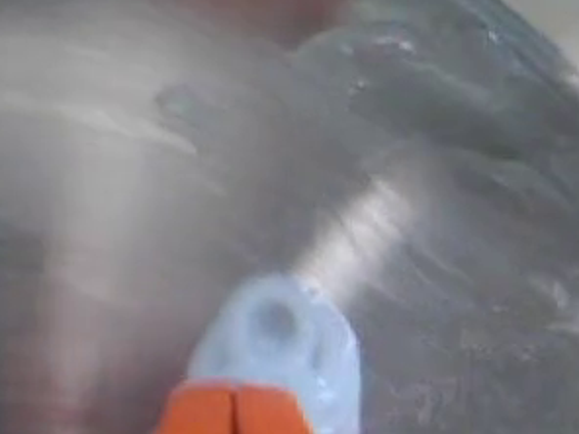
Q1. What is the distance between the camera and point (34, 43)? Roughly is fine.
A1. Approximately 139 mm

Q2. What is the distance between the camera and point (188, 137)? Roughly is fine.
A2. Approximately 147 mm

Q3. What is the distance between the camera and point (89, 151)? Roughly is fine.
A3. Approximately 142 mm

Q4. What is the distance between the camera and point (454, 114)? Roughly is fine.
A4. Approximately 158 mm

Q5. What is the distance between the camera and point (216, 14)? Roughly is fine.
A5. Approximately 147 mm

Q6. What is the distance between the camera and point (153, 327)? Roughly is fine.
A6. Approximately 146 mm

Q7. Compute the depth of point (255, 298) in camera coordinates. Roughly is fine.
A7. Approximately 150 mm

